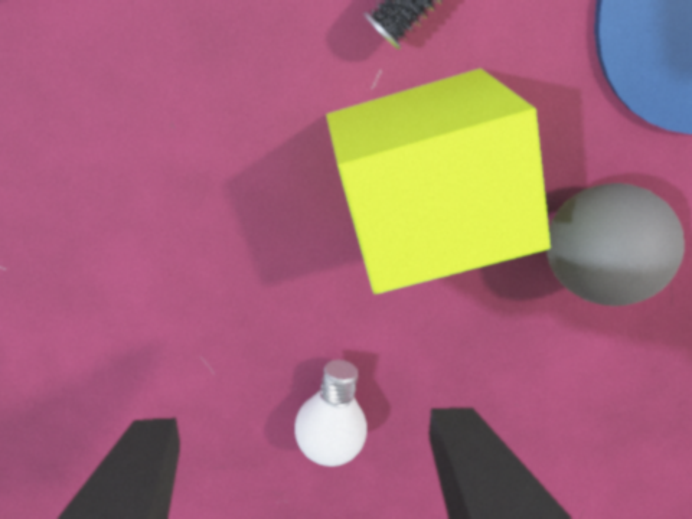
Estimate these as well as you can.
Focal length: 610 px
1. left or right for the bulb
Right.
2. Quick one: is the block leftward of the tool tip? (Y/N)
N.
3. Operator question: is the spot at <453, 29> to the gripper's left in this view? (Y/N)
N.
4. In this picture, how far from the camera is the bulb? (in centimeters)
24.5 cm.
